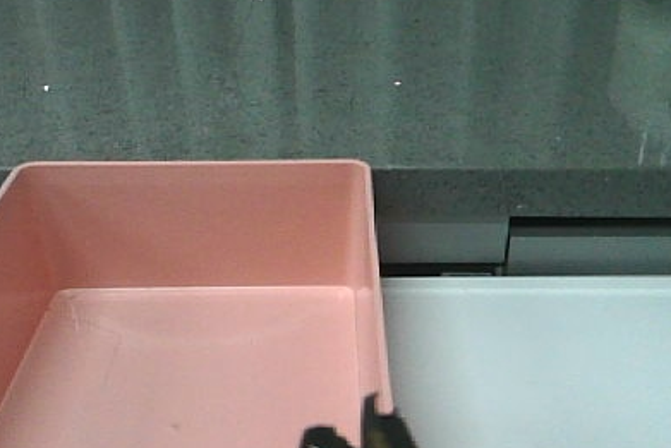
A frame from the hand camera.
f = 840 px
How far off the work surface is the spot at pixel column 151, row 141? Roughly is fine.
9 cm

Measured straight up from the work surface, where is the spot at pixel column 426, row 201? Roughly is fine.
6 cm

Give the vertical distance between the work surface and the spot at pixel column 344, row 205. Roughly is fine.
7 cm

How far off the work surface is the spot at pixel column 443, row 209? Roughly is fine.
6 cm

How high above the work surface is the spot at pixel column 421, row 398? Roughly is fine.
0 cm

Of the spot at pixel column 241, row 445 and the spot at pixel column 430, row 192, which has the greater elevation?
The spot at pixel column 430, row 192

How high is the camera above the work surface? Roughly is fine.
36 cm

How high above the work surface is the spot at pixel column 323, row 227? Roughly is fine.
5 cm

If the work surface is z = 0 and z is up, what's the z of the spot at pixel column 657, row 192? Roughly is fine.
7 cm

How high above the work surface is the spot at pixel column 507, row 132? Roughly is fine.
9 cm

